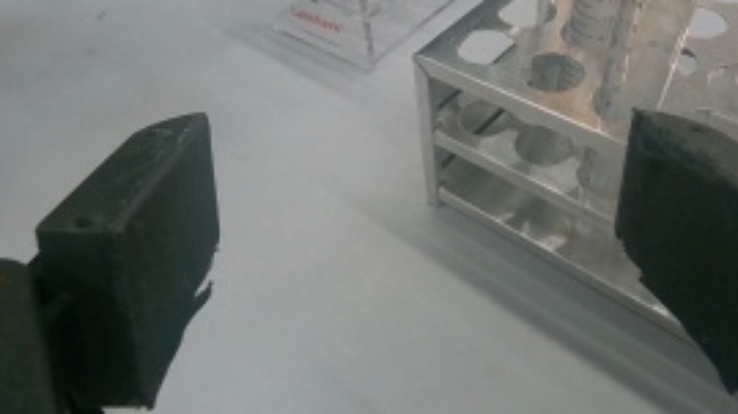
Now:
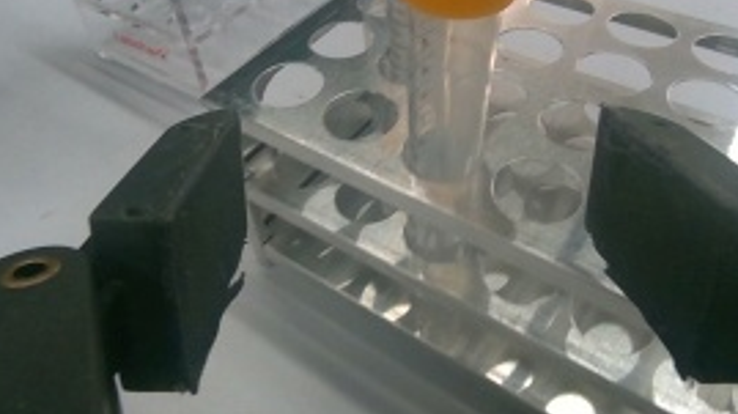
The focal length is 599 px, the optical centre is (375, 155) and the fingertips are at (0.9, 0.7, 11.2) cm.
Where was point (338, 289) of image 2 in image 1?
[501, 221]
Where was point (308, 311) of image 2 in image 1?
[473, 244]
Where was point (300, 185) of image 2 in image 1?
[474, 132]
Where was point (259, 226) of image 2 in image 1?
[436, 168]
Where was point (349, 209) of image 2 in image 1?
[525, 153]
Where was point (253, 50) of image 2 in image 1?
[411, 27]
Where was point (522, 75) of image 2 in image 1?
[690, 43]
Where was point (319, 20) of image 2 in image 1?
out of view
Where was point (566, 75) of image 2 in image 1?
[731, 45]
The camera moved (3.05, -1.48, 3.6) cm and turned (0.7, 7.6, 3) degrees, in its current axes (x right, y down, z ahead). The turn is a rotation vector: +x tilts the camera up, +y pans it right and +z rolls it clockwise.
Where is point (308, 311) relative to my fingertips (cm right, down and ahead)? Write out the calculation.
Same point in image 1: (473, 244)
Lens distortion: small
Corrected for the turn = (473, 244) rotated by (-0.7, -7.6, -3) degrees = (397, 247)
Parallax in x = 397 - 308 = 89 px
Pixels from centre = 397 - 375 = 22 px
Depth = (focal length * move right - pixels from centre * move ahead) / parallax = (599 * 3.05 - 22 * 3.6) / 89 = (1826.95 - 79.2) / 89 = 1747.75 / 89 = 19.6 cm
Right of the camera = (x - centre x) * depth / focal length = (308 - 375) * 19.6 / 599 = -2.2 cm
Down from the camera = (y - centre y) * depth / focal length = (311 - 155) * 19.6 / 599 = 5.1 cm
From the fingertips = (right, down, depth) - fingertips = (-2.2, 5.1, 19.6) - (0.9, 0.7, 11.2) = (-3.1, 4.4, 8.4) cm
If I closed now, would that point be between the fingertips? no
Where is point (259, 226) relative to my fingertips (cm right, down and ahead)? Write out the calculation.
Same point in image 1: (436, 168)
Lens distortion: small
Corrected for the turn = (436, 168) rotated by (-0.7, -7.6, -3) degrees = (357, 174)
Parallax in x = 357 - 259 = 98 px
Pixels from centre = 357 - 375 = -18 px
Depth = (focal length * move right - pixels from centre * move ahead) / parallax = (599 * 3.05 - (-18) * 3.6) / 98 = (1826.95 - (-64.8)) / 98 = 1891.75 / 98 = 19.3 cm
Right of the camera = (x - centre x) * depth / focal length = (259 - 375) * 19.3 / 599 = -3.7 cm
Down from the camera = (y - centre y) * depth / focal length = (226 - 155) * 19.3 / 599 = 2.3 cm
From the fingertips = (right, down, depth) - fingertips = (-3.7, 2.3, 19.3) - (0.9, 0.7, 11.2) = (-4.6, 1.6, 8.1) cm
If I closed now, would that point be between the fingertips? no
